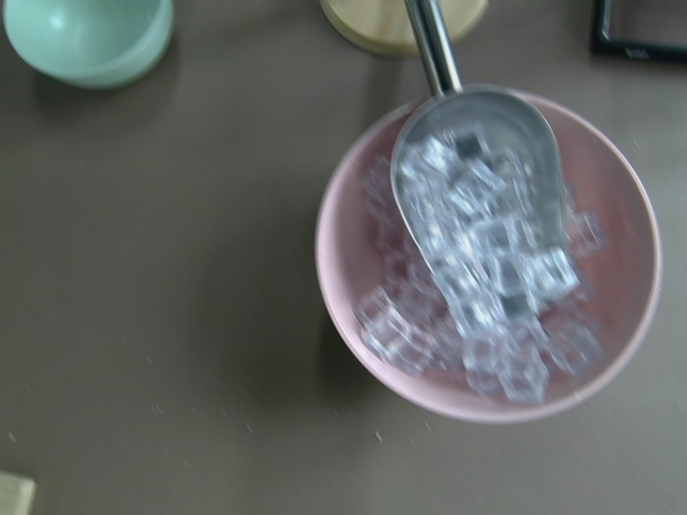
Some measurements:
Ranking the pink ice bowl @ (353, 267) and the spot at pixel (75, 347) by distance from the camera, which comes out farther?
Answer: the spot at pixel (75, 347)
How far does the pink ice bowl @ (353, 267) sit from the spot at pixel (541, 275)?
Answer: 4.8 inches
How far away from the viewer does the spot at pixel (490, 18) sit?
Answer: 16.6 inches
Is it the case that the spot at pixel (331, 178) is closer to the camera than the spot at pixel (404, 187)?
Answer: no
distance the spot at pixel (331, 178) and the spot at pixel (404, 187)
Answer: 4.5 inches
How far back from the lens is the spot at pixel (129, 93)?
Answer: 17.2 inches
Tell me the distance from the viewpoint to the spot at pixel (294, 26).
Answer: 17.1 inches
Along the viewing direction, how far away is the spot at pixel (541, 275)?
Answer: 11.4 inches
